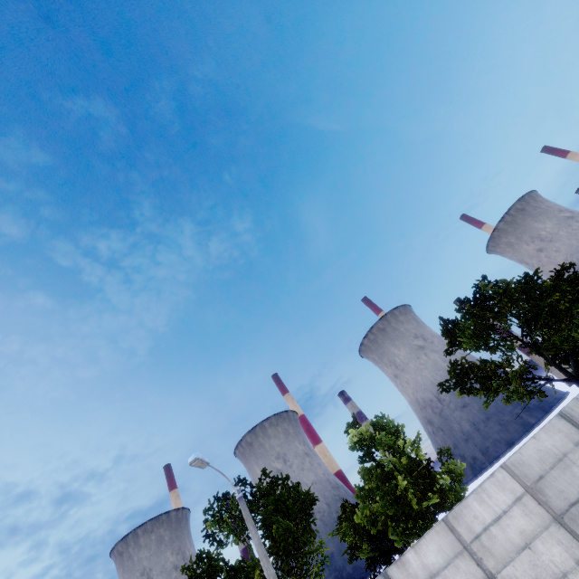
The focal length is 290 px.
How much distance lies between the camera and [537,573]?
909 cm

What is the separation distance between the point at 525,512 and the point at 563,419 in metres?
3.58

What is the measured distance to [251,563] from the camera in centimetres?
1708

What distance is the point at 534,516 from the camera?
973cm

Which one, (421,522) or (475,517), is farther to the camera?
(421,522)

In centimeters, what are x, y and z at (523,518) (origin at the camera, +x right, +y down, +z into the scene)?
(791, 776, 980)

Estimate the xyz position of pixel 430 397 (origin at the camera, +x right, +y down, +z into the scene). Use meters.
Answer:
(38.27, 29.41, 78.75)

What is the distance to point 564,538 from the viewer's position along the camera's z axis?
924 centimetres

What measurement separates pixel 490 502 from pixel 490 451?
231 feet

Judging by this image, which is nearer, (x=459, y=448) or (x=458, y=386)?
(x=458, y=386)

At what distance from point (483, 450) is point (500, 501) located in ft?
233

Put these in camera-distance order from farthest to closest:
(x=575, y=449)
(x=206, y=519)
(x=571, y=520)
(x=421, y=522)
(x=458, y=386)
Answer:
(x=206, y=519), (x=458, y=386), (x=421, y=522), (x=575, y=449), (x=571, y=520)

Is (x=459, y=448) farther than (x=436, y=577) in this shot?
Yes

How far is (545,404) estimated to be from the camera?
2527 inches

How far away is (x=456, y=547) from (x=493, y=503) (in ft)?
6.58

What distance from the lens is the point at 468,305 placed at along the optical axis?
51.2ft

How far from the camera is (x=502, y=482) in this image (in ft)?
34.2

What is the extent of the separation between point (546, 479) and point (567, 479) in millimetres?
587

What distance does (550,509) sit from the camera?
963cm

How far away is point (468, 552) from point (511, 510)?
2.06 metres

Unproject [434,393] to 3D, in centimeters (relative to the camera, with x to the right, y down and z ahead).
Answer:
(3909, 2813, 7794)

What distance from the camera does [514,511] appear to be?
996 centimetres

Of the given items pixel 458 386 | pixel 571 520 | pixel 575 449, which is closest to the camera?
pixel 571 520
